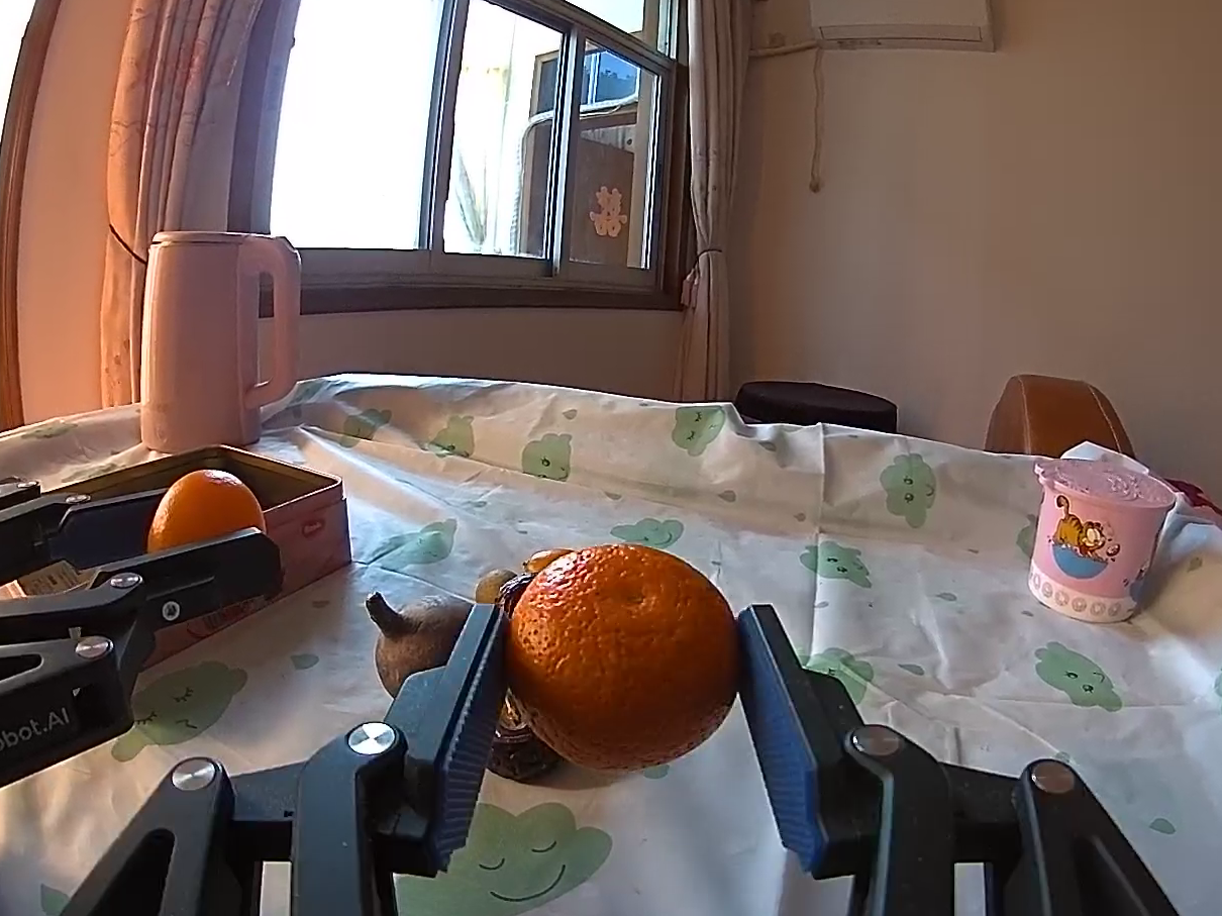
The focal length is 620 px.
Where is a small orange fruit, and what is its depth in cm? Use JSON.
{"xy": [624, 648], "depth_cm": 10.1}
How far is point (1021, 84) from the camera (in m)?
1.751
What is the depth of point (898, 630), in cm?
29.1
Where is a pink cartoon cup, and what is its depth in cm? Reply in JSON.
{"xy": [1102, 517], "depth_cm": 28.0}
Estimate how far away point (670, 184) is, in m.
2.354
